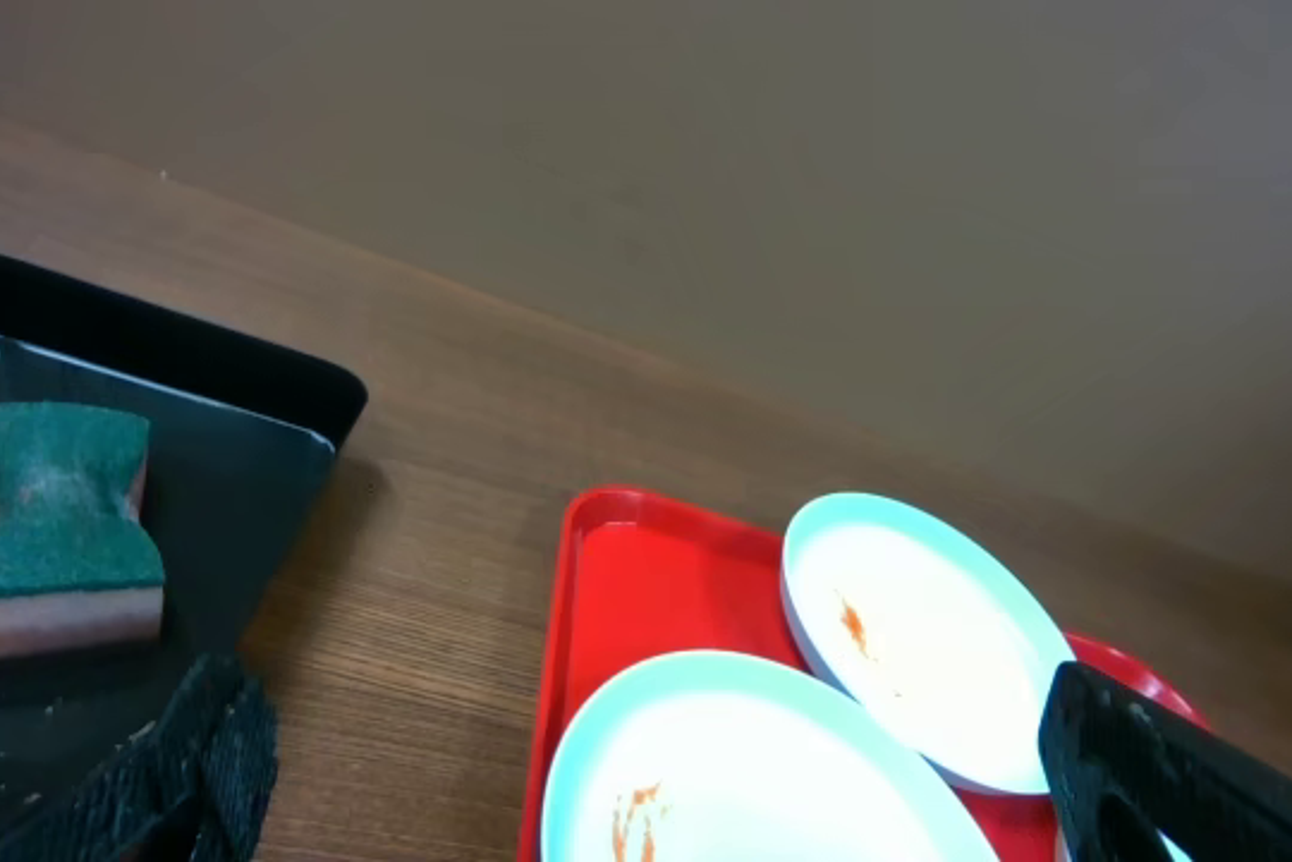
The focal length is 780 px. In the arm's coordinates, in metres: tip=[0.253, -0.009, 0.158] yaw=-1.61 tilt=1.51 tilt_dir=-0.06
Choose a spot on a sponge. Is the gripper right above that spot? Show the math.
Sponge: at (51, 575)
Spot straight below the gripper: below the image
Offset right in the image ≈ -0.136 m
Offset up in the image ≈ 0.111 m
Image right, in the arm's axes = (cos(yaw), sin(yaw)) = (cos(-1.61), sin(-1.61)) = (-0.039, -0.999)
Image up, in the arm's axes = (-sin(yaw), cos(yaw)) = (0.999, -0.039)
Move = offset right × image right + offset up × image up = -0.136 × (-0.039, -0.999) + 0.111 × (0.999, -0.039) = (0.116, 0.132) m
New position = tip + move = (0.253, -0.009) + (0.116, 0.132) = (0.369, 0.123) m
Length of the move = √(0.116² + 0.132²) = 0.176 m
Lined up (within 0.02 m)? 0.176 ≥ 0.02, so no
